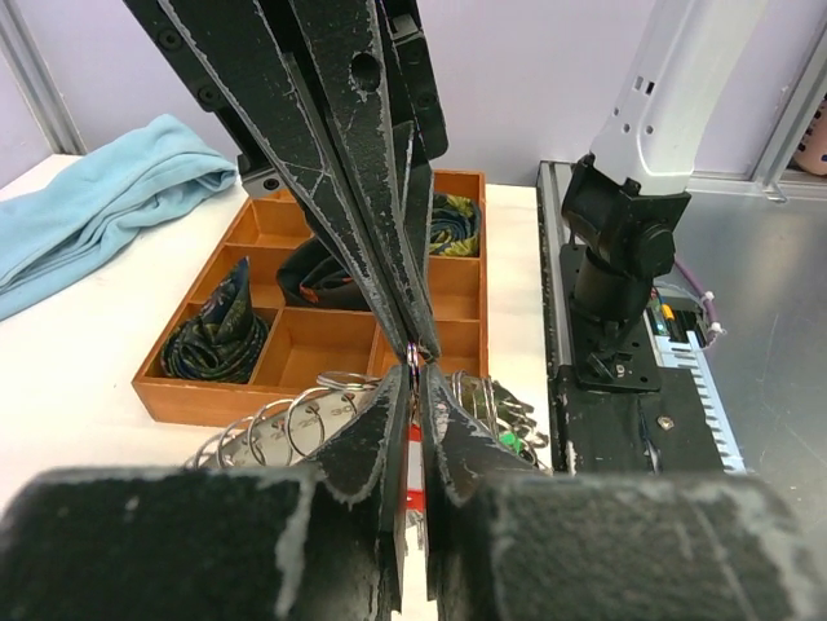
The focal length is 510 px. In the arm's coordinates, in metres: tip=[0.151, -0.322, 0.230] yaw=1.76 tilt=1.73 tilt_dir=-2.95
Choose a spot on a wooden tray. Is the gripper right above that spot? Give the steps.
Wooden tray: pixel (312, 342)
Spot straight below the gripper: (413, 374)
Error right in the picture: about -0.098 m
Error up in the picture: about 0.213 m
Picture right, in the arm's axes = (cos(yaw), sin(yaw)) = (cos(1.76), sin(1.76)) = (-0.188, 0.982)
Picture up, in the arm's axes = (-sin(yaw), cos(yaw)) = (-0.982, -0.188)
Move = error right * picture right + error up * picture up = -0.098 * (-0.188, 0.982) + 0.213 * (-0.982, -0.188) = (-0.191, -0.136) m
New position = tip + move = (0.151, -0.322) + (-0.191, -0.136) = (-0.040, -0.458) m
Length of the move = sqrt((-0.191)^2 + (-0.136)^2) = 0.234 m
Lined up (within 0.02 m)? 0.234 >= 0.02, so no
